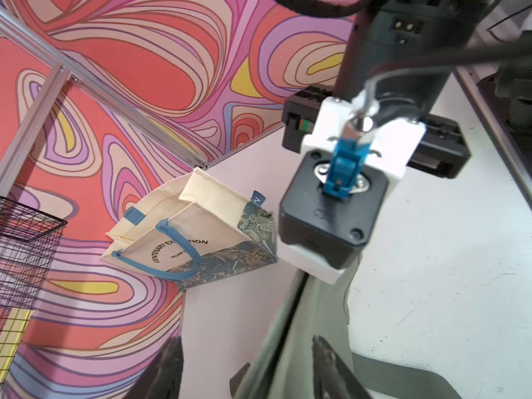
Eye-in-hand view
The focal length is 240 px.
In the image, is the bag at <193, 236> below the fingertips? No.
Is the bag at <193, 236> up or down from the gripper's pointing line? Down.
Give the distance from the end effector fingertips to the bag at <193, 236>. About 401 mm.
